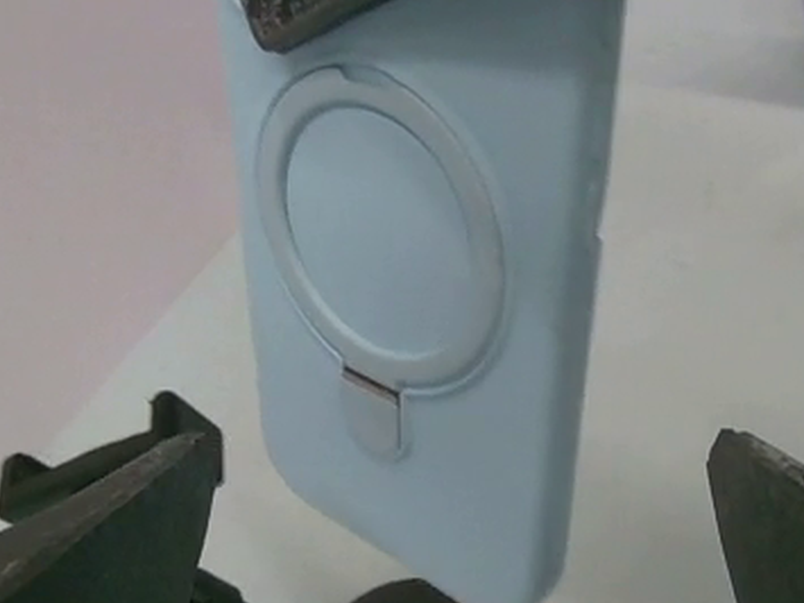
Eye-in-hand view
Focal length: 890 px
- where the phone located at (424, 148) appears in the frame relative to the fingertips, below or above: Above.
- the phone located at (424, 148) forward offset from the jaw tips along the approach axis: 2.2 cm.
